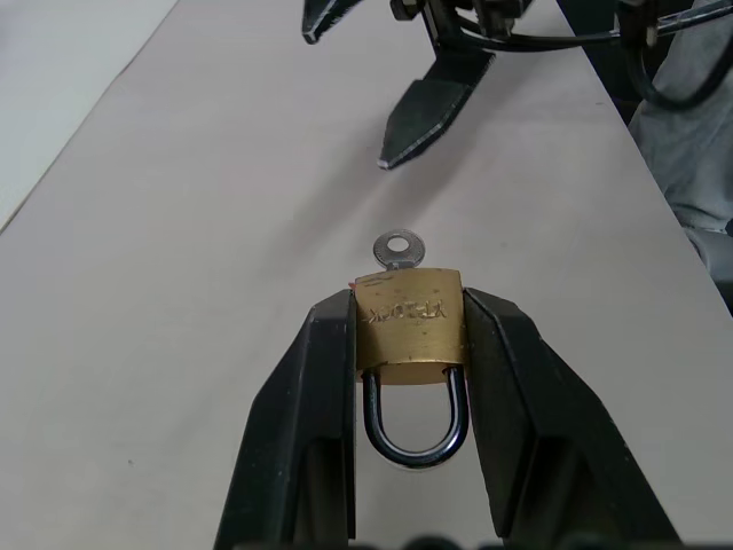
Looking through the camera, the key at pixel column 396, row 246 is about twelve centimetres away.
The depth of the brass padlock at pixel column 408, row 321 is nine centimetres.
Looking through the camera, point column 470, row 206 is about twenty-four centimetres away.
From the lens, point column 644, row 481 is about six centimetres away.
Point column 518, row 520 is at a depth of seven centimetres.
